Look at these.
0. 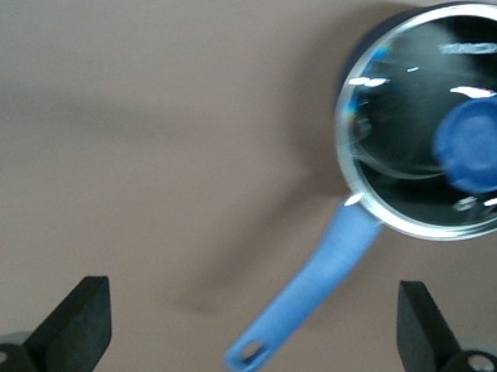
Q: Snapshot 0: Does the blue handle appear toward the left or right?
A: right
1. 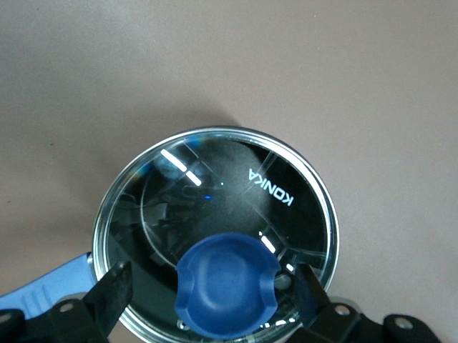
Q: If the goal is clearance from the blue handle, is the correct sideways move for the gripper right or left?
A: right
